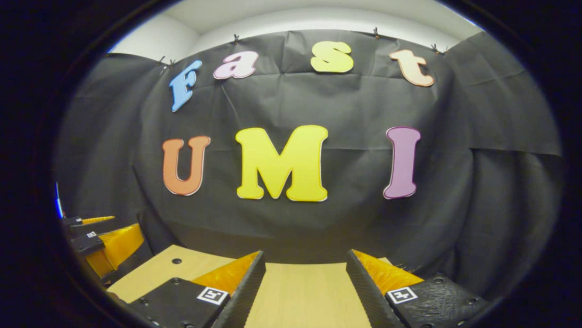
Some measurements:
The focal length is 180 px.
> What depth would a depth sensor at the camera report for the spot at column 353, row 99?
24.0 inches.
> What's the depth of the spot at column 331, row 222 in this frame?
23.8 inches.
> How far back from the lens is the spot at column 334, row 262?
25.1 inches.
